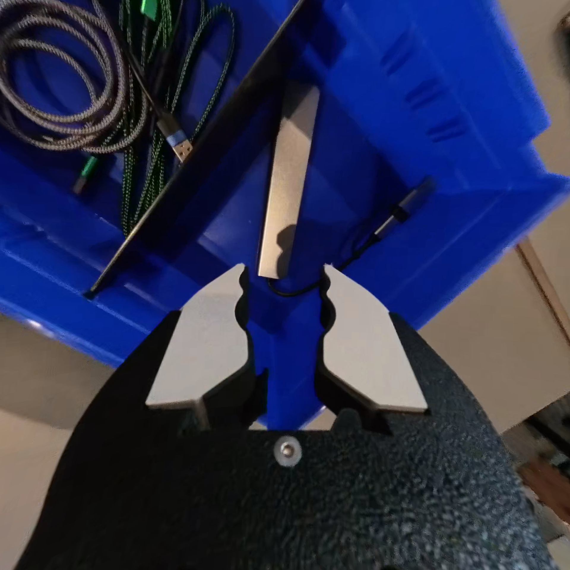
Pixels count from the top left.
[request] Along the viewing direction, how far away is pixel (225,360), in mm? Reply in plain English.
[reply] The depth of pixel (225,360) is 73 millimeters.
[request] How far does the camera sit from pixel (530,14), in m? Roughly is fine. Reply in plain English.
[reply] The camera sees pixel (530,14) at a depth of 0.16 meters.
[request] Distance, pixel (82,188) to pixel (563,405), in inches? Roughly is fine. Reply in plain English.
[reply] The straight-line distance between pixel (82,188) and pixel (563,405) is 93 inches.
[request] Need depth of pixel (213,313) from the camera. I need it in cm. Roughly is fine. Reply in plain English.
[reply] The estimated depth of pixel (213,313) from the camera is 9 centimeters.
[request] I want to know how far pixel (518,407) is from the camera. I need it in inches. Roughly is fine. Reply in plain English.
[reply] Pixel (518,407) is at a depth of 13 inches.
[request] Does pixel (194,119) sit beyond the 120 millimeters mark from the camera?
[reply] Yes
